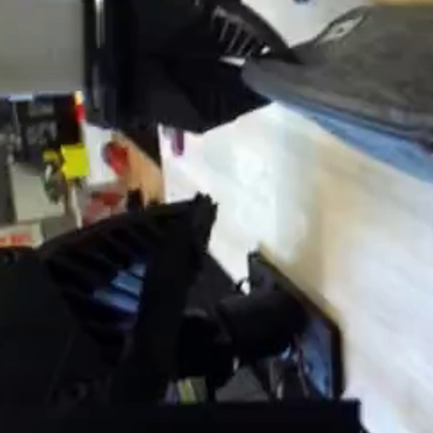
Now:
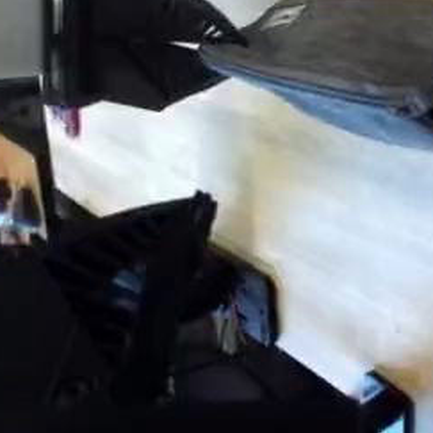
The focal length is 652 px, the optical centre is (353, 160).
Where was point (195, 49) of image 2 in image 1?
[240, 66]
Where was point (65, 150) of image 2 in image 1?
[172, 168]
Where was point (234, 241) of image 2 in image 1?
[305, 281]
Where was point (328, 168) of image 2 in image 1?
[392, 209]
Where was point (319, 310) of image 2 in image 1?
[382, 372]
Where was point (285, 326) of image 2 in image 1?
[348, 383]
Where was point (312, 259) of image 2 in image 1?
[376, 310]
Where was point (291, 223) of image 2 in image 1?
[356, 267]
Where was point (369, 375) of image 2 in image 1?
out of view
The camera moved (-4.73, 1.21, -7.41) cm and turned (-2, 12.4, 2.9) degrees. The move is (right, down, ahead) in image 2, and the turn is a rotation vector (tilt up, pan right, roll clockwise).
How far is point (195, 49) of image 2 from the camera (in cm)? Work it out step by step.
In image 1: (240, 66)
Lens distortion: small
Corrected for the turn = (240, 66) rotated by (2, -12.4, -2.9) degrees = (80, 46)
Parallax in x = 80 − 195 = -115 px
Pixels from centre = 80 − 353 = -273 px
Depth = (focal length × move right − pixels from centre × move ahead) ÷ parallax = (652 × (-4.73) − (-273) × (-7.41)) ÷ (-115) = (-3083.96 − 2022.93) ÷ (-115) = -5106.89 ÷ (-115) = 44.4 cm
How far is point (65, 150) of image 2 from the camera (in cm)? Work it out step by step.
In image 1: (172, 168)
Lens distortion: small
Corrected for the turn = (172, 168) rotated by (2, -12.4, -2.9) degrees = (8, 159)
Parallax in x = 8 − 65 = -57 px
Pixels from centre = 8 − 353 = -345 px
Depth = (focal length × move right − pixels from centre × move ahead) ÷ parallax = (652 × (-4.73) − (-345) × (-7.41)) ÷ (-57) = (-3083.96 − 2556.45) ÷ (-57) = -5640.41 ÷ (-57) = 99.0 cm
